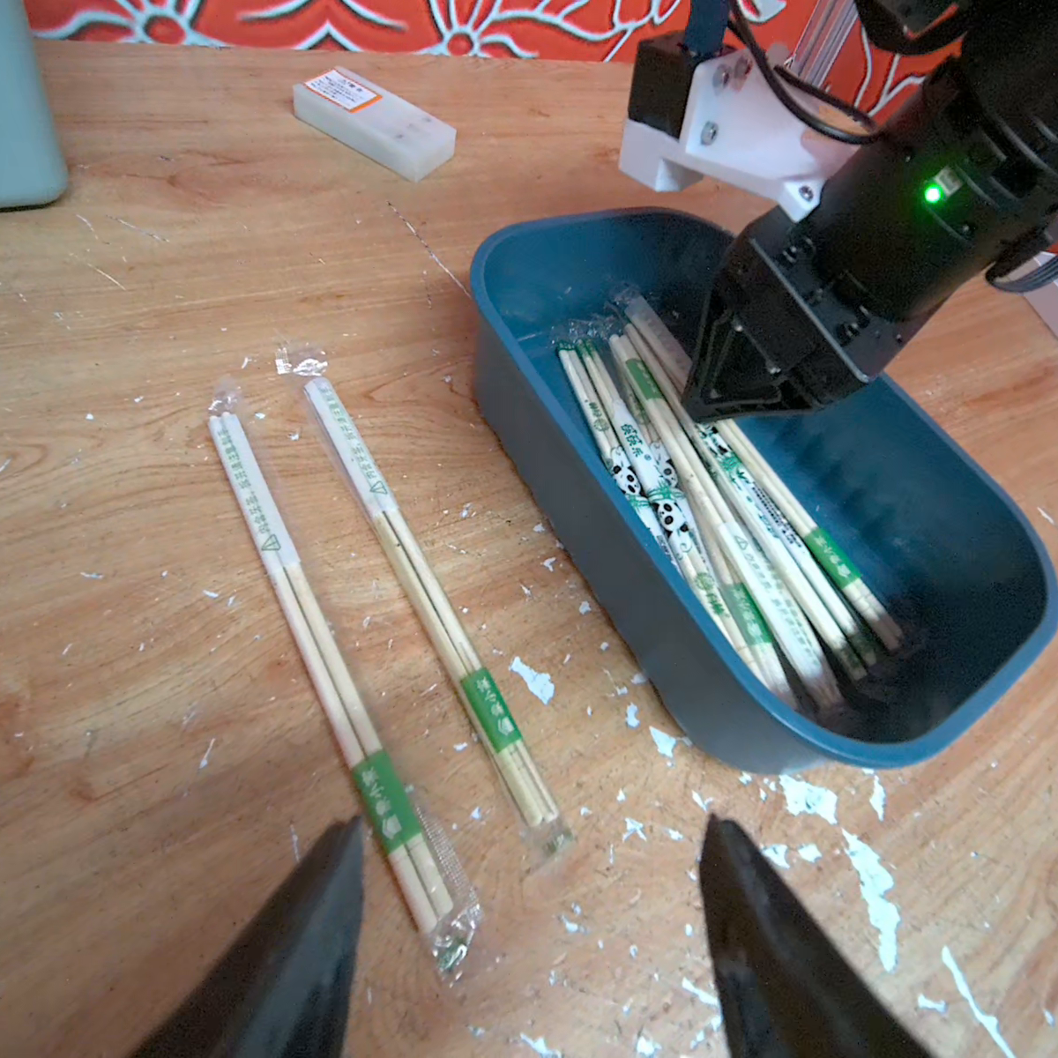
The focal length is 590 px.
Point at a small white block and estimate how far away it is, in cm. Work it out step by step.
Pixel: (376, 123)
Edge pixels: (303, 82), (446, 161)
Size in pixels = √((446 - 303)² + (161 - 82)²) = 163 px
True size ≈ 10.3 cm
Distance from the camera = focal length · true size / size in pixels = 590 · 10.3 / 163 = 37.3 cm
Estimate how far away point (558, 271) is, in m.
0.30
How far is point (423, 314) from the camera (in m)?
0.32
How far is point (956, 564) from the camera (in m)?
0.26
